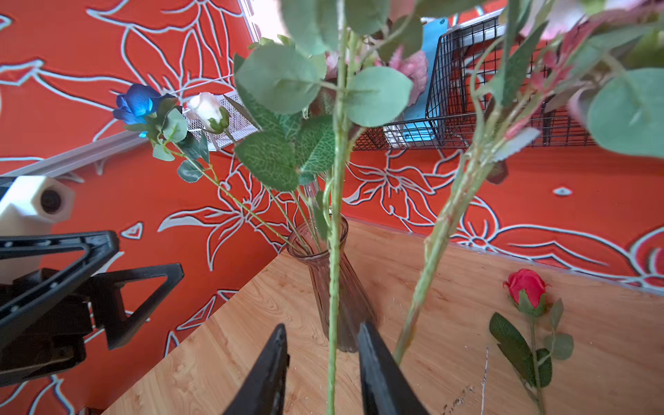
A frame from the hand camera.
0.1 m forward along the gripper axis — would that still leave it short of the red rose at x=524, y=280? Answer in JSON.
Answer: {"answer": true}
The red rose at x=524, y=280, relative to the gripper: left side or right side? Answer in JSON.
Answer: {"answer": "right"}
